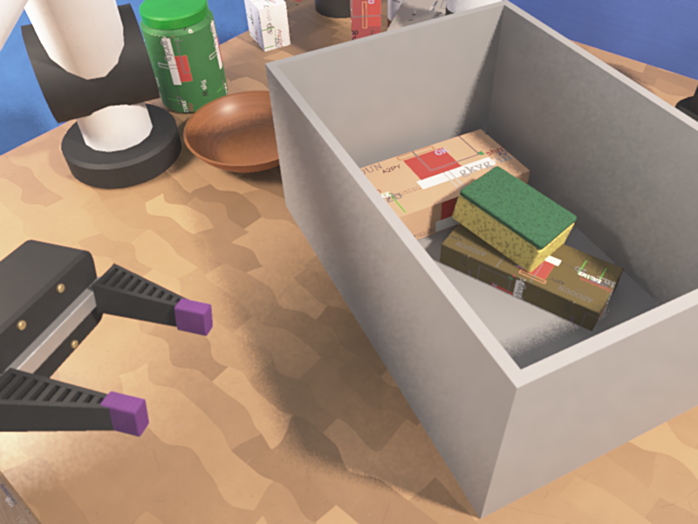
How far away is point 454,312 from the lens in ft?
1.200

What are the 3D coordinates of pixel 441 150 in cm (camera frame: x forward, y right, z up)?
(67.9, 10.0, 12.0)

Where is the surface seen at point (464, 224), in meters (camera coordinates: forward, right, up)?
(0.596, 0.109, 0.035)

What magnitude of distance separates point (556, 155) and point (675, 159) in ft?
0.482

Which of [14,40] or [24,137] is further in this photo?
[24,137]

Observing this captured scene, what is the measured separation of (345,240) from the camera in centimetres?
52.3

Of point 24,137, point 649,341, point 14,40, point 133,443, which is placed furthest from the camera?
point 24,137

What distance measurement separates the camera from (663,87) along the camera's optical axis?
0.823 meters

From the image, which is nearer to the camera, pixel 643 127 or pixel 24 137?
pixel 643 127

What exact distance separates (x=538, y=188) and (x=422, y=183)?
137 millimetres

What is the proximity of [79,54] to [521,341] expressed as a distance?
488 mm

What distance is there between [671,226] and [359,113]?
0.308 m

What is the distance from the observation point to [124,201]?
0.706 meters

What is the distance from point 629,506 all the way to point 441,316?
0.211 metres

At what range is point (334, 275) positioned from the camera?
0.596 m

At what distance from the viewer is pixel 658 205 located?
53.2 cm

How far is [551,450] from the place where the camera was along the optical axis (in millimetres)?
416

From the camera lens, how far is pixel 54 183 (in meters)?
0.733

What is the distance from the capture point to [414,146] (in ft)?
2.308

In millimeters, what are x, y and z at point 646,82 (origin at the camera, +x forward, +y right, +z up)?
(833, 393, 237)

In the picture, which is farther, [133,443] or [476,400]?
[133,443]

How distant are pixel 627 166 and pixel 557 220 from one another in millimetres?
75

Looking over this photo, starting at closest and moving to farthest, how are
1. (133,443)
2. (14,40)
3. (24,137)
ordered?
(133,443), (14,40), (24,137)
